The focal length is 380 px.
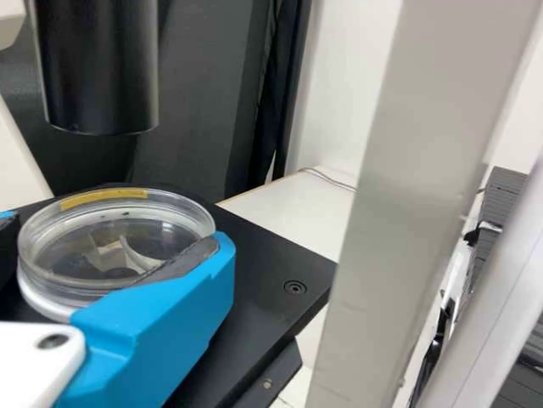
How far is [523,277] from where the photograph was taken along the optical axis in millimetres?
142

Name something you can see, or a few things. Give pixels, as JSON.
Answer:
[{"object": "petri dish", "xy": [120, 228]}]
